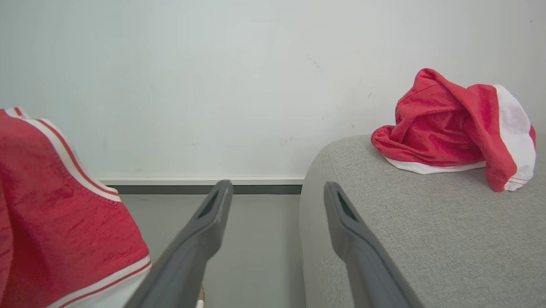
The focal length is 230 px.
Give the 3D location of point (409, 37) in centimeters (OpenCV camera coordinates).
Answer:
(33.4, -28.6, 56.5)

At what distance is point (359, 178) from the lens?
0.326 meters

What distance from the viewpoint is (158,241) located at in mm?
645

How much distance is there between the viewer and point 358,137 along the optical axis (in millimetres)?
439

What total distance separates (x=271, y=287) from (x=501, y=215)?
46.9 cm

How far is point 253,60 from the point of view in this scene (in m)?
0.603

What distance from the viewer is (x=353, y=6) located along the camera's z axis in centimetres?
53.9

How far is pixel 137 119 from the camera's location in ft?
2.252

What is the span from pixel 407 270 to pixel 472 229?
0.084 m

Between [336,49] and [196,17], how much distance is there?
1.127ft

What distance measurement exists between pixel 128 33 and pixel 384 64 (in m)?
0.645

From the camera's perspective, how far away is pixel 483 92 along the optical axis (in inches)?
10.74

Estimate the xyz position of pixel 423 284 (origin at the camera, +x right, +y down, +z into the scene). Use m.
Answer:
(0.132, 0.114, 0.184)

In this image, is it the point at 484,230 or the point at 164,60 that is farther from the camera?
the point at 164,60

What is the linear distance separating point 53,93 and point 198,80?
420 mm

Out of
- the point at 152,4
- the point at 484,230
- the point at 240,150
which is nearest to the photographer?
the point at 484,230

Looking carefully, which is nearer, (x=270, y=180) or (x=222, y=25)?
(x=222, y=25)

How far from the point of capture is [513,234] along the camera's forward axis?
0.199 m

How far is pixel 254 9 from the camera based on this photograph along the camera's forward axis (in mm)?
548

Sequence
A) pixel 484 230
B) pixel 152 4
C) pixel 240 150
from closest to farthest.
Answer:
pixel 484 230 → pixel 152 4 → pixel 240 150

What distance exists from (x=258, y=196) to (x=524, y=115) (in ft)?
2.267

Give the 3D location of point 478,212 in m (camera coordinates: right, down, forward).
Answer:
(0.222, 0.062, 0.228)

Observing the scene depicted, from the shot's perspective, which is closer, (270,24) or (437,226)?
(437,226)
